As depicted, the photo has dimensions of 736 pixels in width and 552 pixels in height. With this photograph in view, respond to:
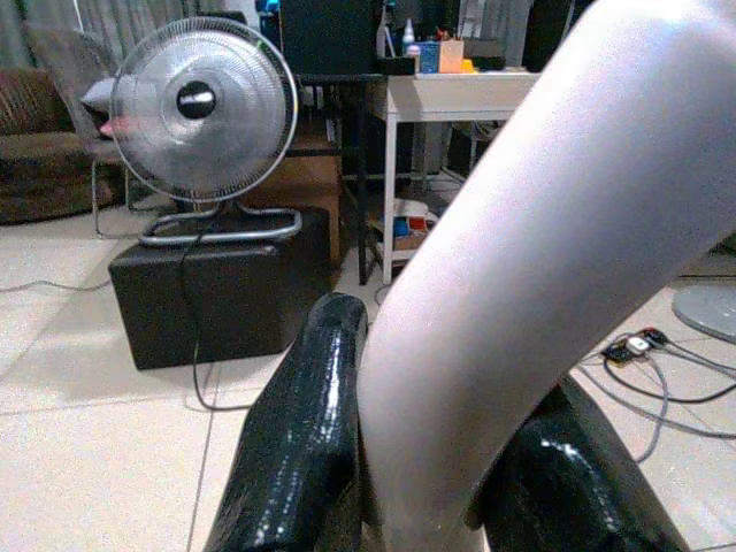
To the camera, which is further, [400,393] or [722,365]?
[722,365]

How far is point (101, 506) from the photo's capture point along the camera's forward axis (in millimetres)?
774

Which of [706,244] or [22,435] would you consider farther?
[22,435]

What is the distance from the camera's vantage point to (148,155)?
1.003m

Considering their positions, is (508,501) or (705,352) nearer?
(508,501)

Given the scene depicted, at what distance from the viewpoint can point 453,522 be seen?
6.7 cm

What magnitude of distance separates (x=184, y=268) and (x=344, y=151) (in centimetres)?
55.0

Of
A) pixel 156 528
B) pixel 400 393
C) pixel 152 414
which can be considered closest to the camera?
pixel 400 393

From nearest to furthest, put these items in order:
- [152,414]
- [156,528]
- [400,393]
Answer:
[400,393] < [156,528] < [152,414]

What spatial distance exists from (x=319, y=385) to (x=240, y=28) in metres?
1.143

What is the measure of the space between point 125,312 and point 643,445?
3.522 ft

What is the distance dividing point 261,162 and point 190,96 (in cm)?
20.0

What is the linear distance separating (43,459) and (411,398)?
104.6cm

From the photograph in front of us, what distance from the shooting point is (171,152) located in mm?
1002

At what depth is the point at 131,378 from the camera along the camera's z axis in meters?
1.039

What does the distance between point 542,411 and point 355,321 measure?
0.031 metres

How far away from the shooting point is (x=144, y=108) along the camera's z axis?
994mm

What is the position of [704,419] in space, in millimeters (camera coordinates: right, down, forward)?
(676, 297, 930)

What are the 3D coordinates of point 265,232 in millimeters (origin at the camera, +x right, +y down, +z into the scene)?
(-232, -86, 1053)

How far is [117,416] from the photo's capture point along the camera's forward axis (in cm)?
93.8

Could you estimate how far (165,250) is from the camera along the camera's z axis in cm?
100.7

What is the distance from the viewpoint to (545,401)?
2.46 inches

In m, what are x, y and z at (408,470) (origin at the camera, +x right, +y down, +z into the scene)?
(0.005, 0.026, 0.061)
